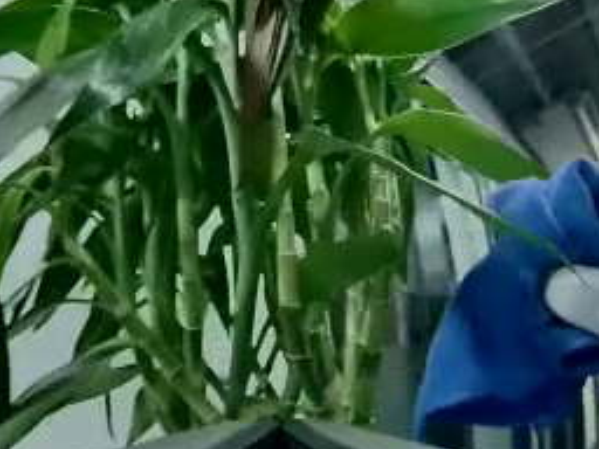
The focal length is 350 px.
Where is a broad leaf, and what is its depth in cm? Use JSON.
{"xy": [331, 265], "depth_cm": 23.6}
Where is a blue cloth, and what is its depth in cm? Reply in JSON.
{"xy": [501, 361], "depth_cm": 16.4}
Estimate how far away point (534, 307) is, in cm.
15.0
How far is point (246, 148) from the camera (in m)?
0.235
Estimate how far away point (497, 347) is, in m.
0.166
